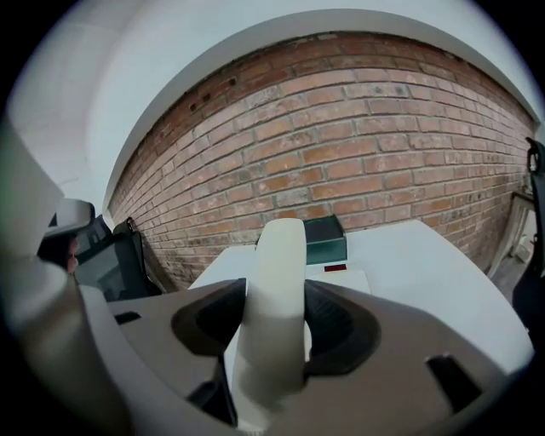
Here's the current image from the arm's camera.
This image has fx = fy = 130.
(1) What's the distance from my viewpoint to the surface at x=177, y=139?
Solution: 44.9 cm
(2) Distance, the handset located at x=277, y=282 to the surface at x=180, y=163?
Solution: 65.9 cm
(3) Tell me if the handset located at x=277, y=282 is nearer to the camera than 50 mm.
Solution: no
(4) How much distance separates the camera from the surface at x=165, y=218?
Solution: 66.1 cm
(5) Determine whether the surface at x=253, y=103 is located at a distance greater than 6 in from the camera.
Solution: yes
